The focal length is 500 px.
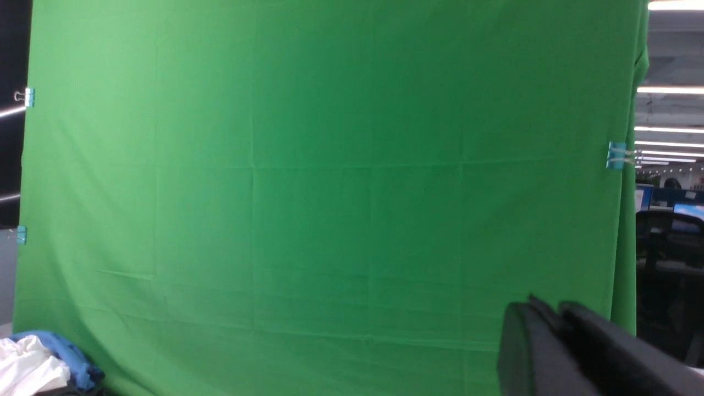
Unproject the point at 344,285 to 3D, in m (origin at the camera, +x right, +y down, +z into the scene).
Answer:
(-0.026, 0.114, 0.728)

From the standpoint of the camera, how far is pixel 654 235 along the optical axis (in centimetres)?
206.9

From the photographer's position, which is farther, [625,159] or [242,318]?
[242,318]

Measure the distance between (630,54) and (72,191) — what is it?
2.985ft

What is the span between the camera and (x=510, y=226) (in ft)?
2.12

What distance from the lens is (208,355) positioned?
0.81 metres

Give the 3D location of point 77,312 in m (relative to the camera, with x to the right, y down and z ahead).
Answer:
(-0.507, 0.187, 0.893)

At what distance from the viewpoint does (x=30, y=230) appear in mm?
940

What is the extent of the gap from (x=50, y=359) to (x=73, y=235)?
8.70 inches

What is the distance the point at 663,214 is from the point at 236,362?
6.132 feet

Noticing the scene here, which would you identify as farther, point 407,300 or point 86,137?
point 86,137

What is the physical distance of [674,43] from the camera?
352.6 centimetres

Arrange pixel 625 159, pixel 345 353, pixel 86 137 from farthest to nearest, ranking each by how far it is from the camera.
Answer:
1. pixel 86 137
2. pixel 345 353
3. pixel 625 159

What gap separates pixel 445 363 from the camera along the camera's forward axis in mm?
682

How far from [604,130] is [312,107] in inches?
15.47

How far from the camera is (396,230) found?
2.294ft

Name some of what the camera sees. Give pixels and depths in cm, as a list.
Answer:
- green backdrop [330, 181]: 73.1 cm

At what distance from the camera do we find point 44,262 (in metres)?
0.93
